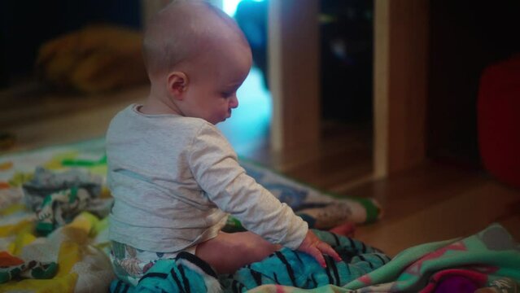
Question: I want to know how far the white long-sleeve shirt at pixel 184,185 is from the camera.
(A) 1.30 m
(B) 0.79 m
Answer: A

